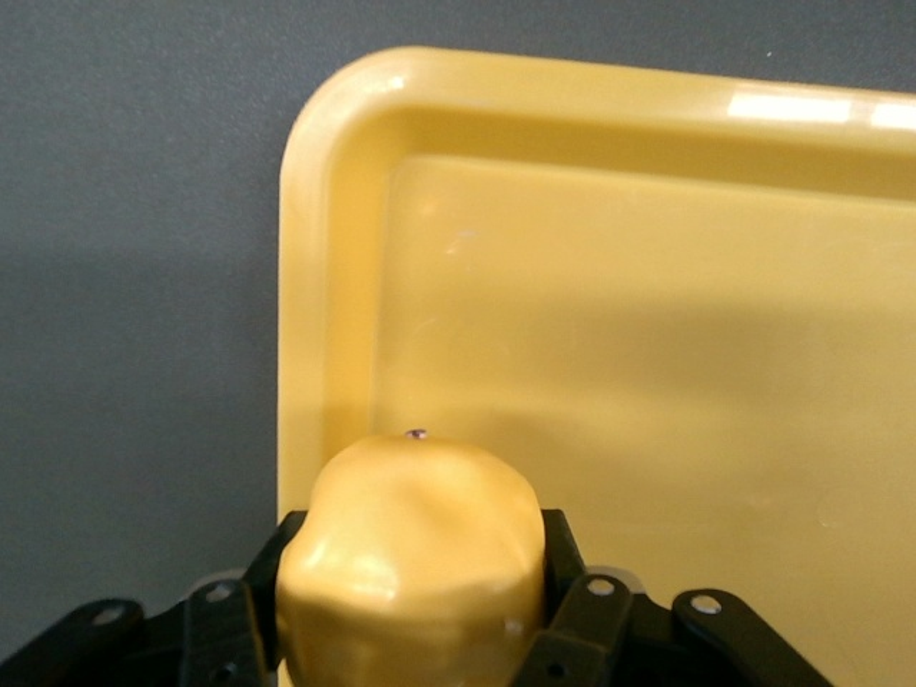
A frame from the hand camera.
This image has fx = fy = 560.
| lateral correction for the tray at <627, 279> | Right |
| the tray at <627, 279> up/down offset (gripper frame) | Up: 8.3 cm |
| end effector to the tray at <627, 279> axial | 2.3 cm |
